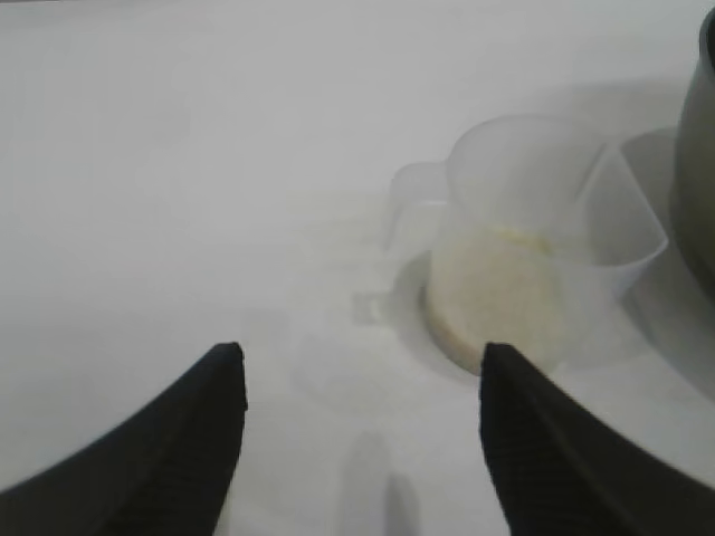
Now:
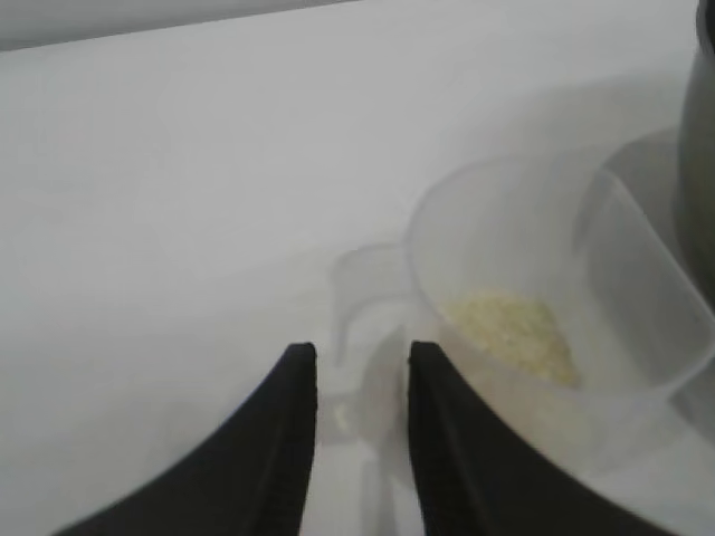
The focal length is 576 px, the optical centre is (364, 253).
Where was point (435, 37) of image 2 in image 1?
[484, 20]
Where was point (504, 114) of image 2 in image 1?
[535, 92]
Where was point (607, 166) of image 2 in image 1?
[616, 145]
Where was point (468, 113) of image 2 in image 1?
[504, 87]
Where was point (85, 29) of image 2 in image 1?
out of view
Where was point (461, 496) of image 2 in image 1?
on the gripper
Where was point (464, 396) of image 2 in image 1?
on the gripper
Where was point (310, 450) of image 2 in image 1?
on the gripper
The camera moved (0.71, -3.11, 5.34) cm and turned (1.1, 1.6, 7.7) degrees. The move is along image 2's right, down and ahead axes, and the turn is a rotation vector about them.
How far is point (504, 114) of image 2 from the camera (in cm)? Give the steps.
Same point in image 1: (535, 92)
Lens distortion: small
Corrected for the turn = (535, 92) rotated by (-1.1, -1.6, -7.7) degrees = (495, 85)
Parallax in y = 85 - 114 = -29 px
Pixels from centre = 85 - 253 = -168 px
Depth = (focal length * move down - pixels from centre * move ahead) / parallax = (576 * (-3.11) - (-168) * 5.34) / (-29) = (-1791.36 - (-897.12)) / (-29) = -894.24 / (-29) = 30.8 cm
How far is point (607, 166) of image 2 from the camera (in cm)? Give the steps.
Same point in image 1: (616, 145)
Lens distortion: small
Corrected for the turn = (616, 145) rotated by (-1.1, -1.6, -7.7) degrees = (581, 126)
Parallax in y = 126 - 166 = -40 px
Pixels from centre = 126 - 253 = -127 px
Depth = (focal length * move down - pixels from centre * move ahead) / parallax = (576 * (-3.11) - (-127) * 5.34) / (-40) = (-1791.36 - (-678.18)) / (-40) = -1113.18 / (-40) = 27.8 cm
